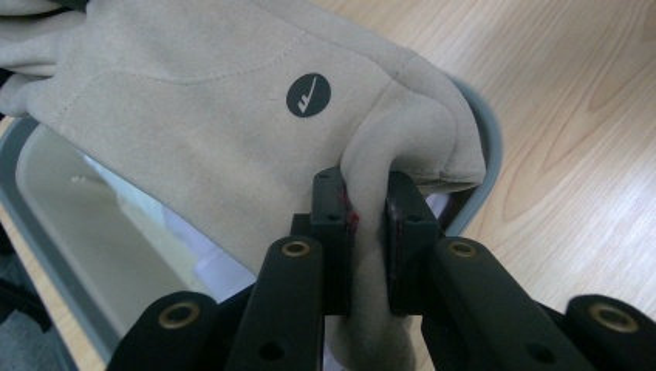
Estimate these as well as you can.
Measure how far the point at (372,226) and the beige glove near (217,116) are from each other.
9.4 cm
In the actual world, the point at (345,289) is how far from the point at (539,240)?
16.4 cm
What's the camera-distance offset of the point at (539,240) beyond the beige glove near (217,116)?
4.5 cm
Calculate the distance from the point at (413,27) to the point at (201,144).
20.2 cm
If I'm looking through this camera, how far away is the point at (571,136)?
20.6 cm
How far would I have to move to get from the point at (421,228) to the point at (571,136) in a straight line?
18.9 cm
